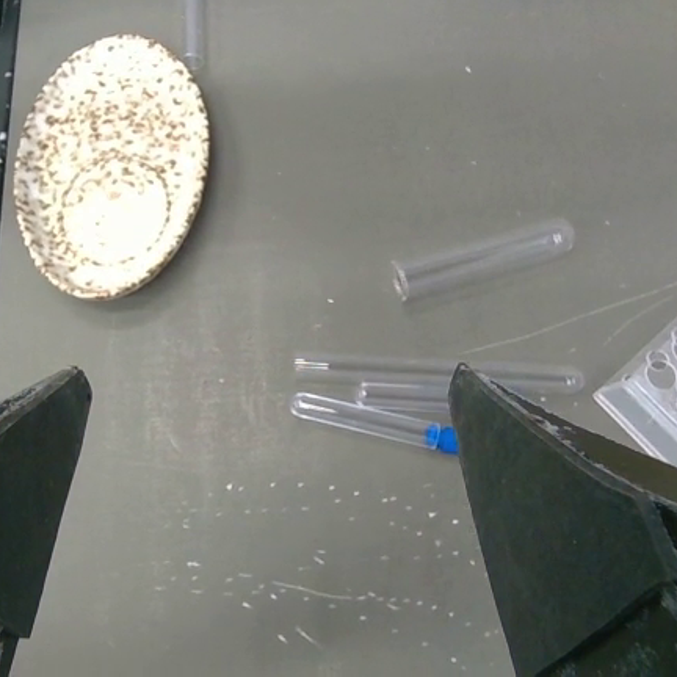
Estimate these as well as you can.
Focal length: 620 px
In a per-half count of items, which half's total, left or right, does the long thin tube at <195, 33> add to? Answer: Left.
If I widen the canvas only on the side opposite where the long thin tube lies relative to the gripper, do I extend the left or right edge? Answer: Right.
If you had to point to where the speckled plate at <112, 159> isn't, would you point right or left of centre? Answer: Right.
